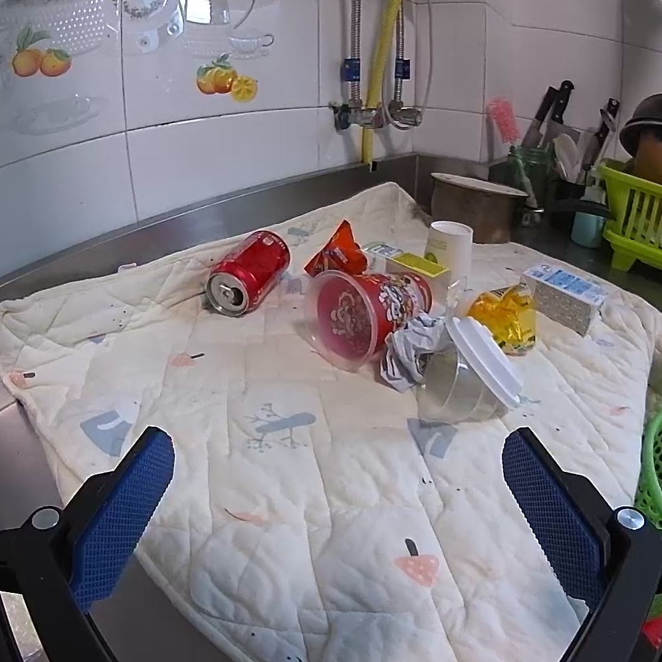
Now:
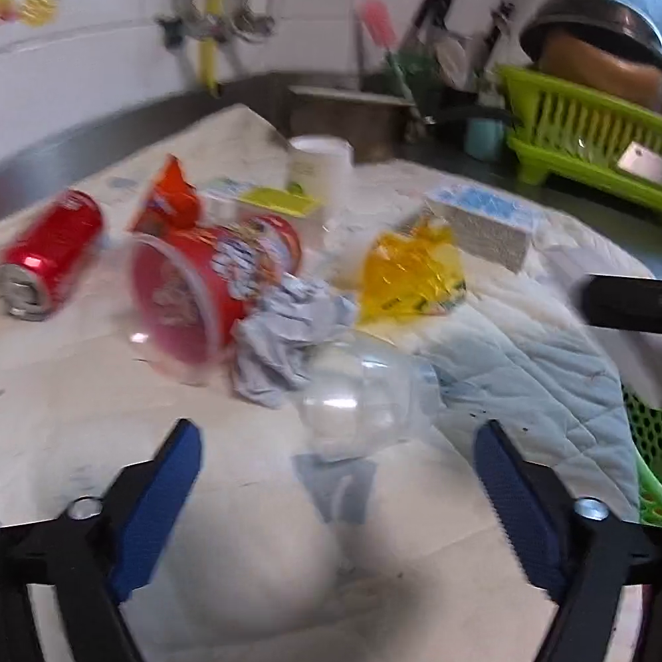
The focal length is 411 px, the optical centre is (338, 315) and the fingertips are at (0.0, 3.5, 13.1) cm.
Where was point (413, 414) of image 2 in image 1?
[485, 408]
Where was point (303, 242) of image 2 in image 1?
[433, 295]
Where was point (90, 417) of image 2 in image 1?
[275, 379]
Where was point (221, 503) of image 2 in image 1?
[358, 435]
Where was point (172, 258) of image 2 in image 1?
[356, 288]
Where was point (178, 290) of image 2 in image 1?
[345, 313]
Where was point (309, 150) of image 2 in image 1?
[442, 230]
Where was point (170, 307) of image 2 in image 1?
[339, 323]
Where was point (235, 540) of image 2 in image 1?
[364, 455]
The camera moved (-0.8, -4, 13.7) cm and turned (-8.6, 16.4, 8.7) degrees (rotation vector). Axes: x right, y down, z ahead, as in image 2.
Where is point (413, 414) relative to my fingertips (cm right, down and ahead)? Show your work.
In image 1: (485, 408)
Lens distortion: small
With the camera's turn undone = (485, 408) rotated by (8.6, -16.4, -8.7) degrees = (367, 328)
Shift in y = 328 - 414 = -86 px
Pixels from centre = 328 - 315 = 13 px
Depth = (focal length * move down - pixels from centre * move ahead) / shift = (411 * (-4) - 13 * 13.7) / (-86) = (-1644 - 178.1) / (-86) = -1822.1 / (-86) = 21.2 cm
Right of the camera: about 4.0 cm
Down from the camera: about 5.3 cm
Offset = (right, down, depth) - fingertips = (4.0, 5.3, 21.2) - (0.0, 3.5, 13.1) = (4.0, 1.8, 8.1) cm
Would closing now pinch that exact spot? no
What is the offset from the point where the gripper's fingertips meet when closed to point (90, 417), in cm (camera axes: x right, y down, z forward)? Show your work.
In image 1: (275, 379)
Lens distortion: too large to triangulate
Depth by eye: about 20.2 cm
Right of the camera: about -14.4 cm
Down from the camera: about 5.9 cm
Offset = (right, down, depth) - fingertips = (-14.4, 5.9, 20.2) - (0.0, 3.5, 13.1) = (-14.4, 2.4, 7.1) cm
Would closing now pinch that exact spot? no
